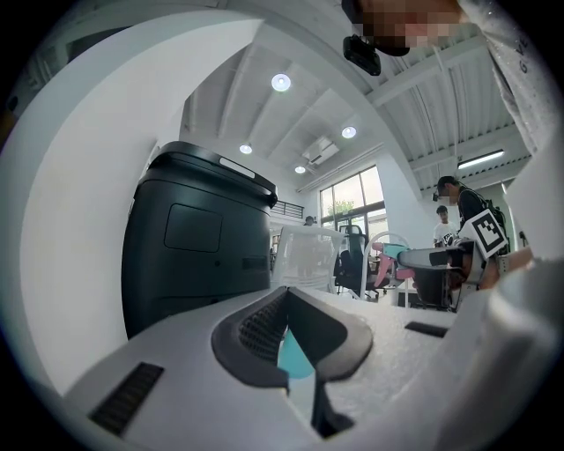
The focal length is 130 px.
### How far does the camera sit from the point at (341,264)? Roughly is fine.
Approximately 164 centimetres

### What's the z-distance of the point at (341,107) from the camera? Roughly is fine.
Approximately 332 centimetres

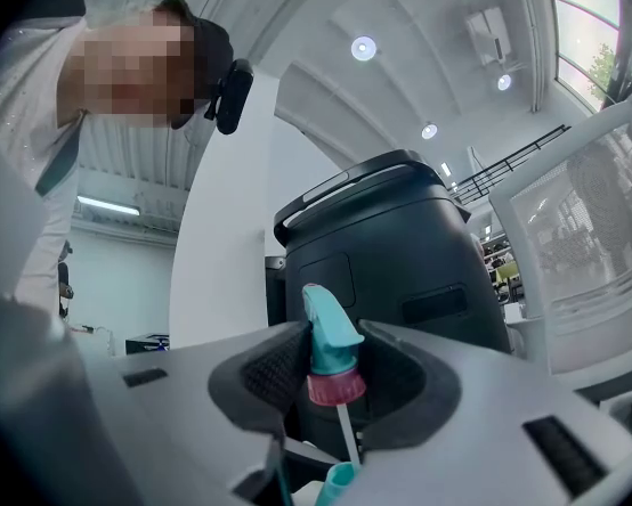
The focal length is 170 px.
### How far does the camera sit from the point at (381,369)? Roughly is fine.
Approximately 8 centimetres

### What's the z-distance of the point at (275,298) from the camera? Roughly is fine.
Approximately 79 centimetres

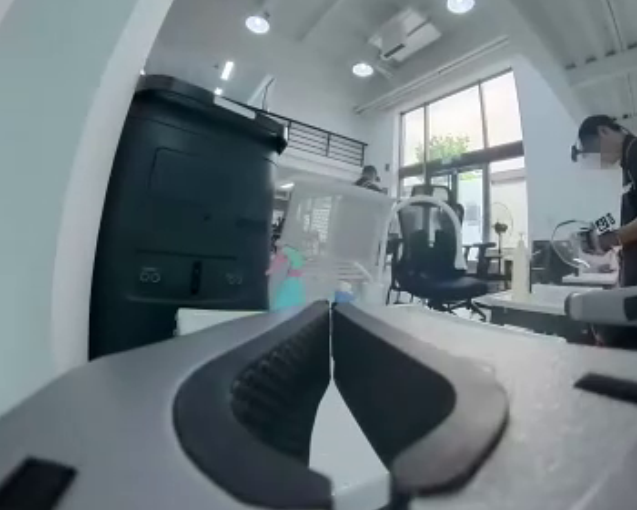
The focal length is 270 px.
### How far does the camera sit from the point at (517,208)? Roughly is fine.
Approximately 422 centimetres

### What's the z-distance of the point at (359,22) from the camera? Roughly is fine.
Approximately 425 centimetres

